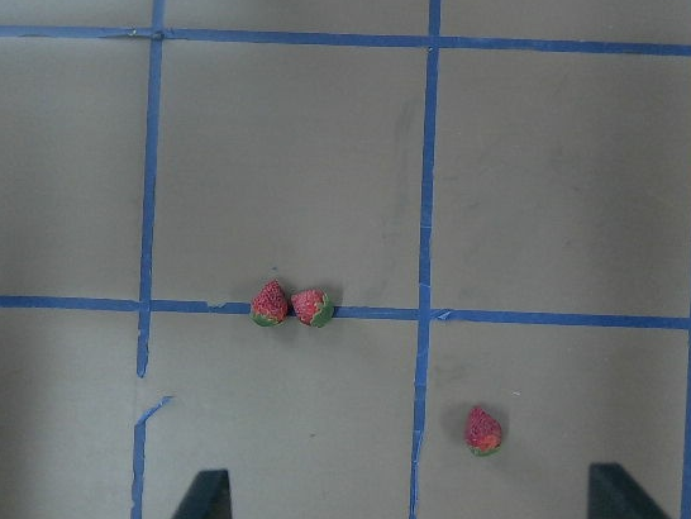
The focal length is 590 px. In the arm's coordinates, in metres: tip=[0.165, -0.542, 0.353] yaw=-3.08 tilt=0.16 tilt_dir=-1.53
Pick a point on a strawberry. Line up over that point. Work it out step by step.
Strawberry: pixel (267, 308)
Spot straight below the gripper: (379, 359)
Error right in the image ≈ -0.091 m
Error up in the image ≈ 0.047 m
Image right, in the arm's axes = (cos(yaw), sin(yaw)) = (cos(-3.08), sin(-3.08)) = (-0.998, -0.062)
Image up, in the arm's axes = (-sin(yaw), cos(yaw)) = (0.062, -0.998)
Move = error right × image right + error up × image up = -0.091 × (-0.998, -0.062) + 0.047 × (0.062, -0.998) = (0.094, -0.041) m
Target = tip + move = (0.165, -0.542) + (0.094, -0.041) = (0.259, -0.583) m
Distance to move = √(0.094² + (-0.041)²) = 0.103 m
Lined up before moving (within 0.02 m)? 0.103 ≥ 0.02, so no
